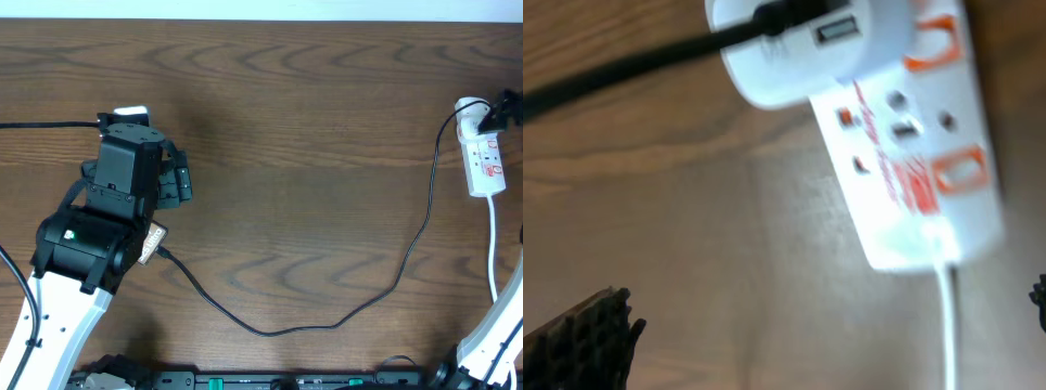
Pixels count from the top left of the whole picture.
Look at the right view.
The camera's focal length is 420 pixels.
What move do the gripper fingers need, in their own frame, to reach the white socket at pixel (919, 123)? 40 mm right / 15 mm up / 85 mm forward
